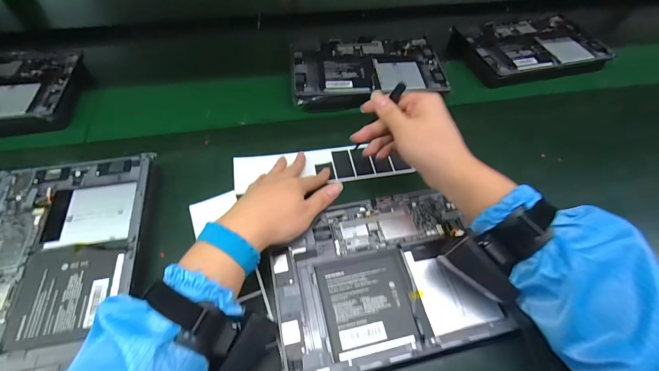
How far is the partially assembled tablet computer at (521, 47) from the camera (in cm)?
59.4
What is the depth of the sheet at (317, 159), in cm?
44.0
